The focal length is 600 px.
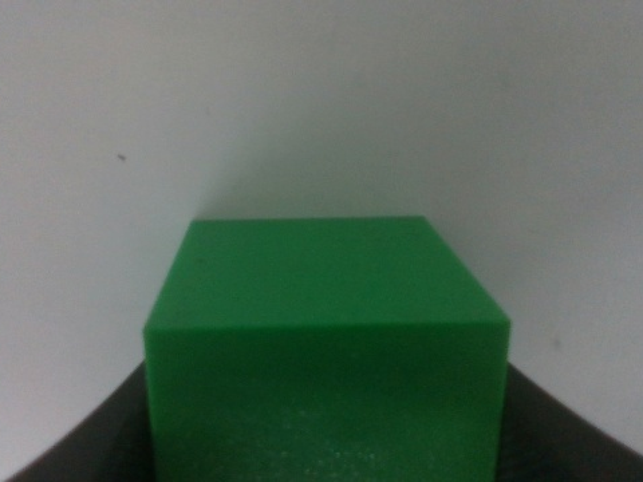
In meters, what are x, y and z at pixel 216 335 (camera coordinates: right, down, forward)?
(-0.015, 0.013, 0.084)

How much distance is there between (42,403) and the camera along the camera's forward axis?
5.43 inches

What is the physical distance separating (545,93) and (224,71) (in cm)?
6.7

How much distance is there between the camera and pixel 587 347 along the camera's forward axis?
14.4 cm

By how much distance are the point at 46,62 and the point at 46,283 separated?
0.046 m

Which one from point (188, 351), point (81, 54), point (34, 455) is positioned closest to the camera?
point (188, 351)

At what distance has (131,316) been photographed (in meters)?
0.134

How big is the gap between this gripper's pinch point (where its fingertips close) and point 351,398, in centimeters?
3.1

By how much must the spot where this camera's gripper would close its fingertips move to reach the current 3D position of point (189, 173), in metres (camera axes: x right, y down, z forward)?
(-0.029, -0.043, 0.009)

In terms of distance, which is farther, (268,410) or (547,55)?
(547,55)

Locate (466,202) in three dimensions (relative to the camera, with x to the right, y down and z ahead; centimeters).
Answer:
(3.2, -0.8, 13.3)

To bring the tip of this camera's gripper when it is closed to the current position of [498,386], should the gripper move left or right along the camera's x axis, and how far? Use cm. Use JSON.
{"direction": "right", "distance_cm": 2.5}

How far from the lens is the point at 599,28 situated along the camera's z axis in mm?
126

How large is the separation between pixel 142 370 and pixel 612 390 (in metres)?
0.110

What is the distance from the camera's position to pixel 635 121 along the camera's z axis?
0.131 meters

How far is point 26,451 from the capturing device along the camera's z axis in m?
0.140

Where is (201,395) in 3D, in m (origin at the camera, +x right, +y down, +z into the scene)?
(-0.017, 0.022, 0.086)

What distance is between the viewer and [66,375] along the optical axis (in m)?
0.137

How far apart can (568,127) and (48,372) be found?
126mm

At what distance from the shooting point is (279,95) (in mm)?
125

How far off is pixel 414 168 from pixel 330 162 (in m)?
0.018

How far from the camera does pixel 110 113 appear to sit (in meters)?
0.123

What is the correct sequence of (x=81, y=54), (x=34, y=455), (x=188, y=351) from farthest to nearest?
(x=34, y=455) → (x=81, y=54) → (x=188, y=351)

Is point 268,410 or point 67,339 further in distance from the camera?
point 67,339

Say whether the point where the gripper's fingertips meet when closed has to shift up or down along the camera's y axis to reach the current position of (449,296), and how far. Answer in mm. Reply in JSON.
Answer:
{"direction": "up", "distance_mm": 20}

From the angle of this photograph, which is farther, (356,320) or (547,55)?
(547,55)
